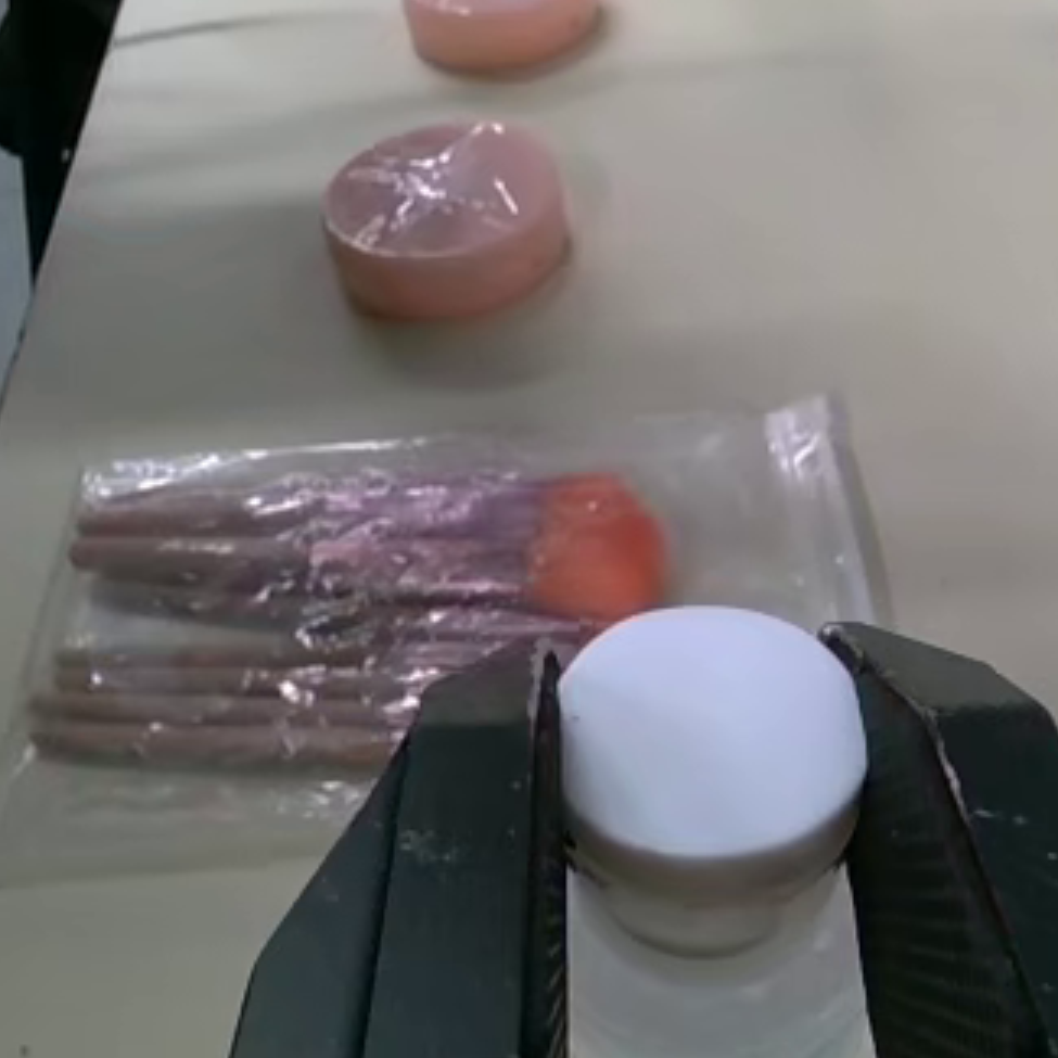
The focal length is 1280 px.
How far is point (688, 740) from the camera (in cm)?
8.4
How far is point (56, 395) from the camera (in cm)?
27.8
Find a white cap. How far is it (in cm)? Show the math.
Location: (714, 717)
Endpoints: (712, 610), (712, 948)
Apparent span = 948 - 610 = 338 px
True span ≈ 2.4 cm
Distance from the camera = focal length · true span / apparent span = 1280 · 2.4 / 338 = 9.1 cm
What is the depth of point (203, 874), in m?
0.20
